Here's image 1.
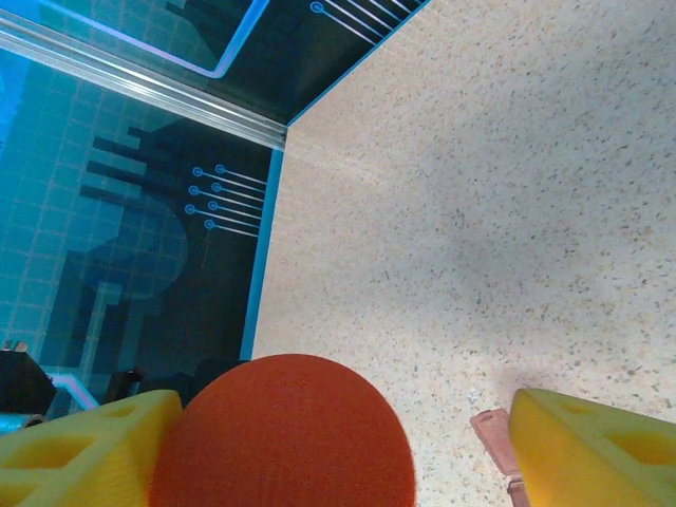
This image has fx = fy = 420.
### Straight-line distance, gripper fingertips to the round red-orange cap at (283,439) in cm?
1.9 cm

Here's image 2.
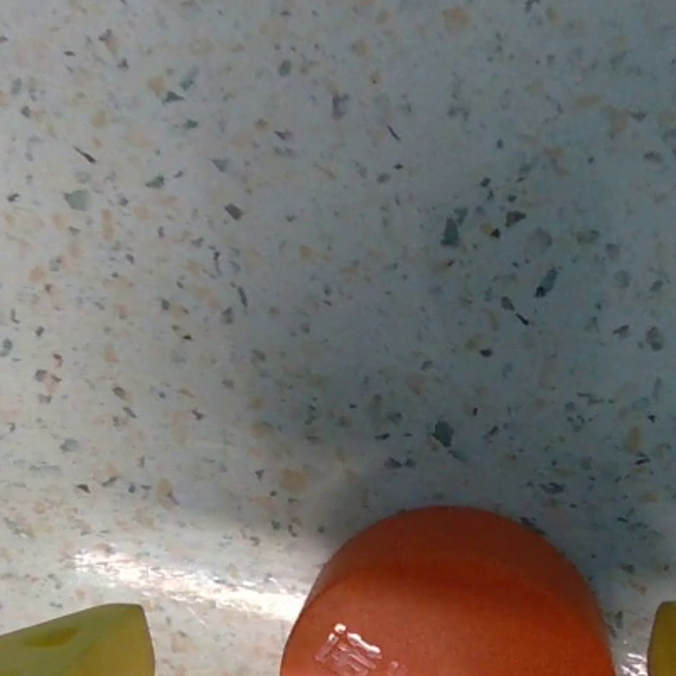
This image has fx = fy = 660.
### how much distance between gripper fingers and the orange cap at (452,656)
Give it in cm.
0.8 cm

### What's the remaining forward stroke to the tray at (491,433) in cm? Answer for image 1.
11.0 cm

